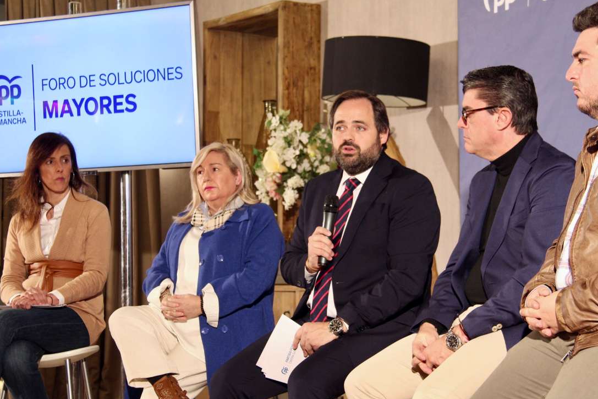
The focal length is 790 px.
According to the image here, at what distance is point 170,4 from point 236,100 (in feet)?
4.29

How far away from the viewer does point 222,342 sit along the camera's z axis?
317 centimetres

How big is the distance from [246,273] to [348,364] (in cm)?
73

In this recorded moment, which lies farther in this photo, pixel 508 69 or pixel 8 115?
pixel 8 115

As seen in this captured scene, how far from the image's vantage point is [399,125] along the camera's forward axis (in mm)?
4228

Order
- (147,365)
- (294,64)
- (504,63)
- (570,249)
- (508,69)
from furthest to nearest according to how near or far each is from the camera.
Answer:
(294,64)
(504,63)
(147,365)
(508,69)
(570,249)

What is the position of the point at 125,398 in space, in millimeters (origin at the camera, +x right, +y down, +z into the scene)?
(-721, 829, 3291)

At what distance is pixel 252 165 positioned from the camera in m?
5.00

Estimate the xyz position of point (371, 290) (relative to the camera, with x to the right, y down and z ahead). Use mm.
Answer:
(250, 312, 2717)

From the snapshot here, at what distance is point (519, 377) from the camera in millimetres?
1996

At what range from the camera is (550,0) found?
3453mm

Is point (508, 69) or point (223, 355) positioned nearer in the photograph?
point (508, 69)

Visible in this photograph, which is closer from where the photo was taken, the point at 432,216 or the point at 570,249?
the point at 570,249

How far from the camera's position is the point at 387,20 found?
4.29 m

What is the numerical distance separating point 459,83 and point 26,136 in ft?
7.35

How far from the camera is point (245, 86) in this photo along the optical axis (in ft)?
17.1

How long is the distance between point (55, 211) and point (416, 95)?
5.87ft

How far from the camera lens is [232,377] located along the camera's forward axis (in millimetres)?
2803

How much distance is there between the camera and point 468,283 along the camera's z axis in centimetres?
251

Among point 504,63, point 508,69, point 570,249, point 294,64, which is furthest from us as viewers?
point 294,64

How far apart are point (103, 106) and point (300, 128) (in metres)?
1.01

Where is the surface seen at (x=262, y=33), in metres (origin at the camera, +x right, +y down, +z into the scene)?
(-0.24, -1.10, 5.23)

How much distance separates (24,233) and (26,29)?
3.84 ft
